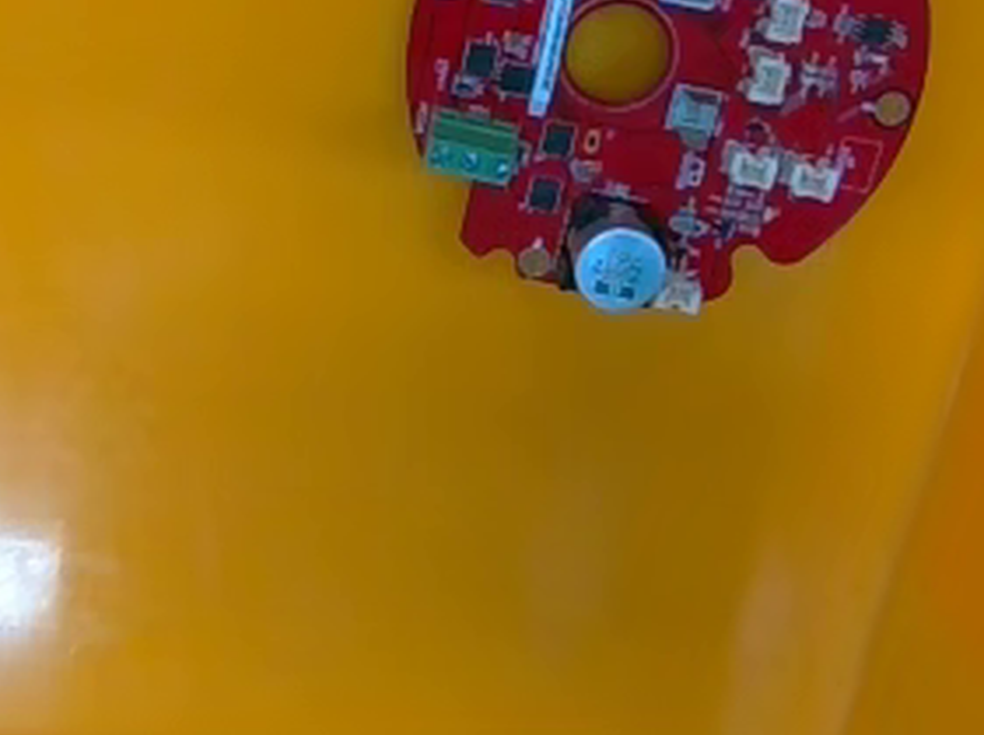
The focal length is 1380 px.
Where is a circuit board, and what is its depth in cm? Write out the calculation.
Position in the image: (793, 64)
Edges: (414, 11), (917, 99)
Size in pixels = √((917 - 414)² + (99 - 11)²) = 511 px
Real size ≈ 9.1 cm
Depth = focal length · real size / size in pixels = 1380 · 9.1 / 511 = 24.6 cm
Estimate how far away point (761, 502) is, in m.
0.292
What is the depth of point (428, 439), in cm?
28.2
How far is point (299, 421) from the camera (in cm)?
27.9
